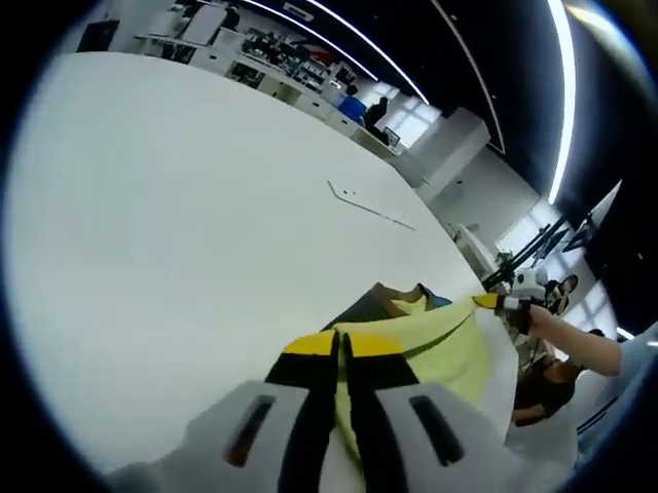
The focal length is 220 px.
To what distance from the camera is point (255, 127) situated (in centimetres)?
37.7

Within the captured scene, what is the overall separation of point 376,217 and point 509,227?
4.77 m

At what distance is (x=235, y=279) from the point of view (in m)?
0.15

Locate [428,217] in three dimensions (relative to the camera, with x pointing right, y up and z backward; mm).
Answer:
(358, 97, -813)

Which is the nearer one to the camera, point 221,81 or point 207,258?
point 207,258

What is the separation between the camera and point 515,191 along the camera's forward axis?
3.52 meters

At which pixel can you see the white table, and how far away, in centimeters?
[186, 204], 16.3 centimeters

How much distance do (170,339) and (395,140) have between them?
4.24m

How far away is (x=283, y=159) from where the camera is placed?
35.2 cm

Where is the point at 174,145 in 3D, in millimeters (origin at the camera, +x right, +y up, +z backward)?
(-210, 123, -197)

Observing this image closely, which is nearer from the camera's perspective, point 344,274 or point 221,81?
point 344,274

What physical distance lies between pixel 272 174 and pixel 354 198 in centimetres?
17.9

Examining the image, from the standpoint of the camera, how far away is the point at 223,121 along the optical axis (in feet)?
1.04

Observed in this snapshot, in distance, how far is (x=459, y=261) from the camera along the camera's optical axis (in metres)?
0.69

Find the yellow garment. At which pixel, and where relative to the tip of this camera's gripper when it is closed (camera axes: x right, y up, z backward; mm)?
[437,344], offset (132, -85, -115)

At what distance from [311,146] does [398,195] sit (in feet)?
1.15

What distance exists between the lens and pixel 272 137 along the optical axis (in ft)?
1.30

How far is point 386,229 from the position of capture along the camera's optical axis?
0.43 m

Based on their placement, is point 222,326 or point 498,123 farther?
point 498,123
